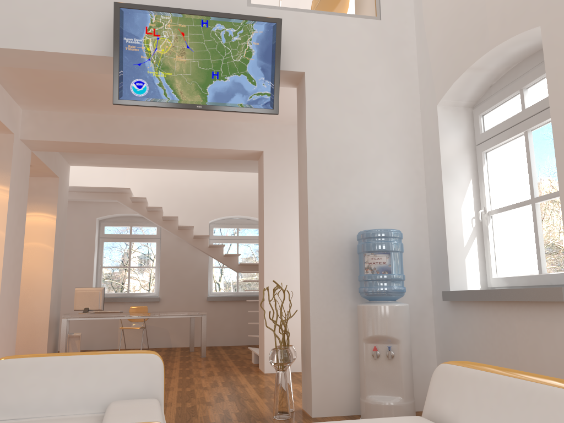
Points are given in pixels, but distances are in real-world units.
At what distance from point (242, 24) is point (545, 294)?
10.2 feet

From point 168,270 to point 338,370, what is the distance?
6705 millimetres

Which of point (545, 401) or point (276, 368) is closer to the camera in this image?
point (545, 401)

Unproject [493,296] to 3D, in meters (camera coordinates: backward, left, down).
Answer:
(-3.37, -1.46, 0.58)

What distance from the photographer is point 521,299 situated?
3081 millimetres

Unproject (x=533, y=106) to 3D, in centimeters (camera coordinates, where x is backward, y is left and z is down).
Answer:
(-358, -185, -77)

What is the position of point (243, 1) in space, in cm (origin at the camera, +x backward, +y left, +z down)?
(-448, 36, -193)

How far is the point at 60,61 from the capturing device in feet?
13.8

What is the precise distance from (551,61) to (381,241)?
1.69 m

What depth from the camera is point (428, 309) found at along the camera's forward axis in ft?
14.1

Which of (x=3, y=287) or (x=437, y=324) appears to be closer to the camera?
(x=437, y=324)

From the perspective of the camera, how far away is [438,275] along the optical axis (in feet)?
13.9

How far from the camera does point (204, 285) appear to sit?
33.5 ft

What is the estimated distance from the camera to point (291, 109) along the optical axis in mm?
6416

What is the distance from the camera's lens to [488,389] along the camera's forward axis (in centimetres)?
190

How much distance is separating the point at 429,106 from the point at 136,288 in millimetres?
9396

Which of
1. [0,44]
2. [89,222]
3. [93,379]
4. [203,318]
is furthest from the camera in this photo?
[89,222]

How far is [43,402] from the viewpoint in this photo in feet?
8.30

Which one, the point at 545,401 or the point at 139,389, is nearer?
the point at 545,401

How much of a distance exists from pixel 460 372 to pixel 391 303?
67.2 inches

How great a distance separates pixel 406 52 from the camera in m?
4.72

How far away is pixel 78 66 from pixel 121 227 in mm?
8295

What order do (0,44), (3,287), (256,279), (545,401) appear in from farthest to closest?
(256,279) → (3,287) → (0,44) → (545,401)
